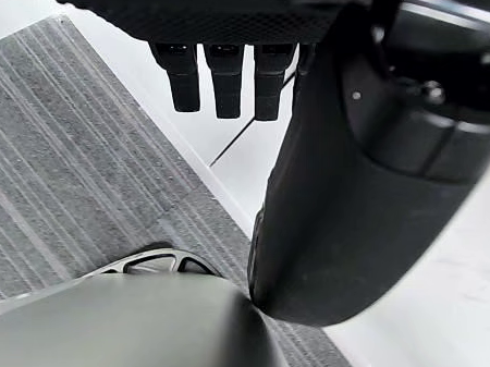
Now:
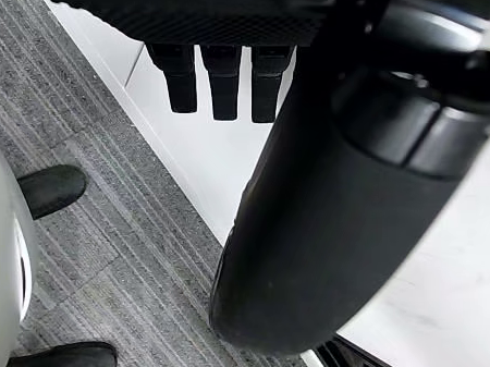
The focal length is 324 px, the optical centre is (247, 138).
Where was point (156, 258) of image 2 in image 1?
hidden
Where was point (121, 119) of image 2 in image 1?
[203, 193]
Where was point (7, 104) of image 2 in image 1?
[109, 192]
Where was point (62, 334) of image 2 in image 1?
out of view
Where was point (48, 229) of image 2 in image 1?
hidden
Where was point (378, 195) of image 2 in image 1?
on the gripper
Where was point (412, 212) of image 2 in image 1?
on the gripper
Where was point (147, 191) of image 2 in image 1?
[232, 261]
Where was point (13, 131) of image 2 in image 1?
[115, 215]
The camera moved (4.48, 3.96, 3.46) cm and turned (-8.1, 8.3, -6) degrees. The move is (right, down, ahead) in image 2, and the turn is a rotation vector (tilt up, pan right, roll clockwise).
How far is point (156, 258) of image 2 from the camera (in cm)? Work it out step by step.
In image 1: hidden, so can't triangulate
Depth by eye ≈ 57.8 cm
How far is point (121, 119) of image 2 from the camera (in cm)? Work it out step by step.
In image 1: (203, 193)
Lens distortion: small
Corrected for the turn = (203, 193) rotated by (8.1, -8.3, 6) degrees = (152, 140)
Parallax in x = 152 - 121 = 31 px
Pixels from centre = 152 - 247 = -95 px
Depth = (focal length × move right - pixels from centre × move ahead) / parallax = (324 × 4.48 - (-95) × 3.46) / 31 = (1451.52 - (-328.7)) / 31 = 1780.22 / 31 = 57.4 cm
